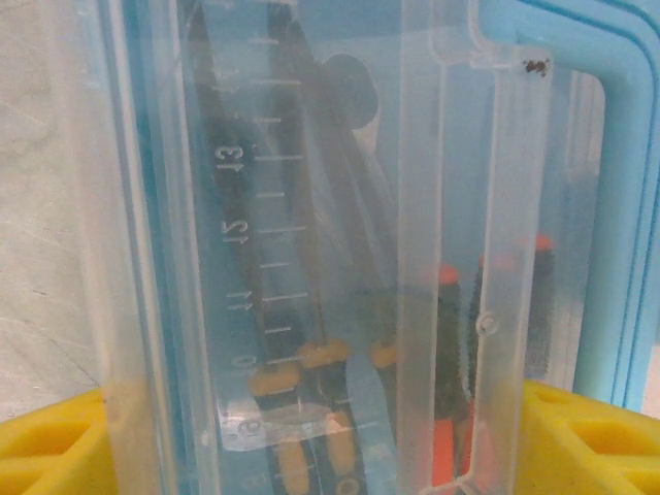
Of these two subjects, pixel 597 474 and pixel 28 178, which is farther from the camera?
pixel 28 178

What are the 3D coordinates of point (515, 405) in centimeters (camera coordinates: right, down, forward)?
(3.8, 3.1, 8.0)

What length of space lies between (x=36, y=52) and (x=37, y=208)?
0.174 ft

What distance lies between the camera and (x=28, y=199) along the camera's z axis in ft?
0.468

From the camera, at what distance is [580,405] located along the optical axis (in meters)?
0.075

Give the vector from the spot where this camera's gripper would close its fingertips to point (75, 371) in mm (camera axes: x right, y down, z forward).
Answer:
(-100, 14, 68)

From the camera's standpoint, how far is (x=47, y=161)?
14.3 cm

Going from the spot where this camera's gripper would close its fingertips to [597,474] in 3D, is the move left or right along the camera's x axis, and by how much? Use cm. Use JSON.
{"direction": "right", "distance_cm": 3.8}

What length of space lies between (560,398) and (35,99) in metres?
0.177

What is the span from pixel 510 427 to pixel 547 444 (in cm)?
1.3

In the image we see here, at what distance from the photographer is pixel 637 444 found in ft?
0.220

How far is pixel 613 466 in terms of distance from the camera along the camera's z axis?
0.057 metres

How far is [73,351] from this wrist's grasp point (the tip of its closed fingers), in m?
0.120

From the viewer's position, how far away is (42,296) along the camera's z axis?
151 millimetres

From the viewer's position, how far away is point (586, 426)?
70mm

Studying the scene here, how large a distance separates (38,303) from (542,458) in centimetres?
16.7

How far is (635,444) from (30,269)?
0.181 meters

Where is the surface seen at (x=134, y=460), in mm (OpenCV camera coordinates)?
(-36, 40, 76)

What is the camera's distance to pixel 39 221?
0.145 m

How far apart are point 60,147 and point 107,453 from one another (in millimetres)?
118

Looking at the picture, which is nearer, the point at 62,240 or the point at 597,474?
the point at 597,474

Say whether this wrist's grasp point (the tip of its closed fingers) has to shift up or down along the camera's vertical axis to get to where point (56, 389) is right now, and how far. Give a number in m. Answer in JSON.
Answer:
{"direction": "down", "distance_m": 0.021}

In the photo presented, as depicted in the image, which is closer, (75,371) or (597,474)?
(597,474)

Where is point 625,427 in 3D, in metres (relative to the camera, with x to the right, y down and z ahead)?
(0.052, 0.031, 0.070)

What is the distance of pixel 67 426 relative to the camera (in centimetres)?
7.0
